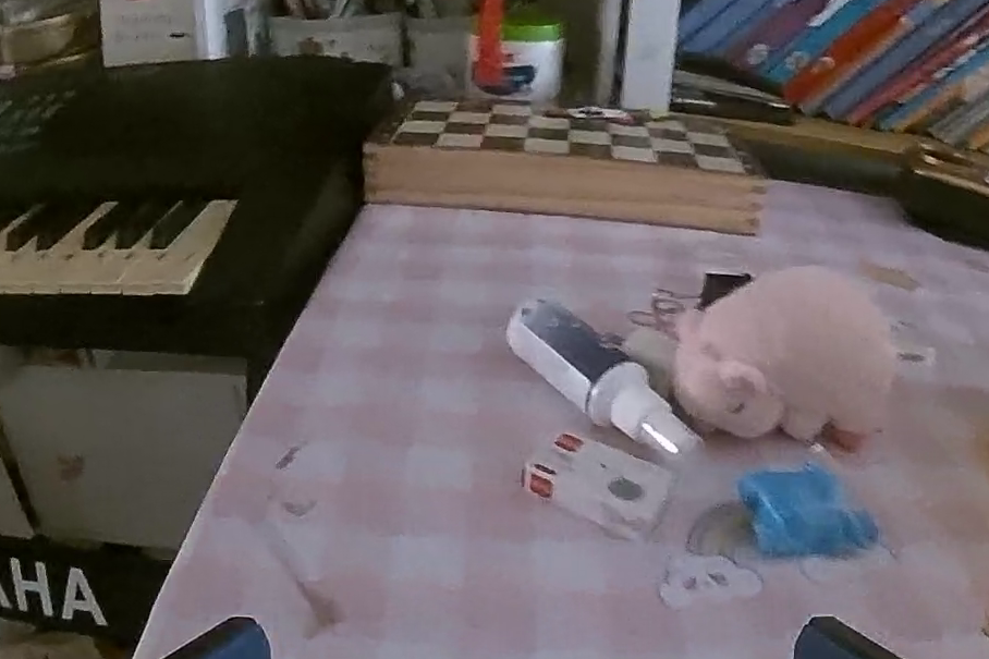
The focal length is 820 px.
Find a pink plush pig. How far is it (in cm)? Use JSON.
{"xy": [797, 353], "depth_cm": 34.6}
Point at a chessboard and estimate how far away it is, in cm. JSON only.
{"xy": [591, 161], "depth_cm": 55.2}
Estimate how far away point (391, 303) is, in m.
0.460
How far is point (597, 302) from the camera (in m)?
0.475
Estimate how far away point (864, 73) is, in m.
0.708
